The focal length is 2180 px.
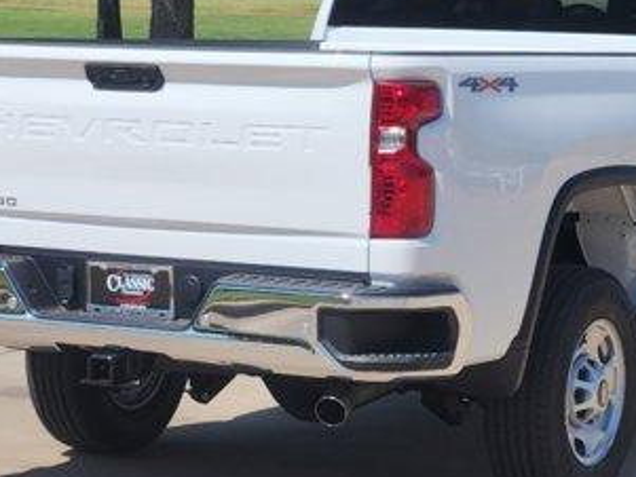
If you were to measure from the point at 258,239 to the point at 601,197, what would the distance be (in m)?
1.55

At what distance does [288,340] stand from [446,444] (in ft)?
7.23

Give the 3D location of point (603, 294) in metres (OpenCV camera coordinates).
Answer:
(0.94, 0.18, 7.12)

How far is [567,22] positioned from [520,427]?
6.92 ft

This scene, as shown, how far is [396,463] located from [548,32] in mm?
1781

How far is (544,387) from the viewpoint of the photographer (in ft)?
22.6

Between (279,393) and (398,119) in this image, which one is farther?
(279,393)

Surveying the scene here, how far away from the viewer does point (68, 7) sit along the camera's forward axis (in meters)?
53.0

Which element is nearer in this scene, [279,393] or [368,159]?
[368,159]

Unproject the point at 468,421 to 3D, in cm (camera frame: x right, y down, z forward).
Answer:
(61, 75, 890)

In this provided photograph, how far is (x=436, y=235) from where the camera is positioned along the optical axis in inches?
248

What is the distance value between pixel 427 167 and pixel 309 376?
0.73 metres

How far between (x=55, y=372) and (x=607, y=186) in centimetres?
216

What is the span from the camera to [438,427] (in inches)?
344

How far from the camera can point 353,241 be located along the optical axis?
6315 millimetres

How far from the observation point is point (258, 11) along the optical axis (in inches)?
1988

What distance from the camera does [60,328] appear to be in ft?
22.4

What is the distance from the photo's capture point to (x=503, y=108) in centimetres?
653

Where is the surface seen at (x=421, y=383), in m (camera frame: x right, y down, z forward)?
(0.32, 0.45, 6.74)

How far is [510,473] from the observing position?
23.1 ft
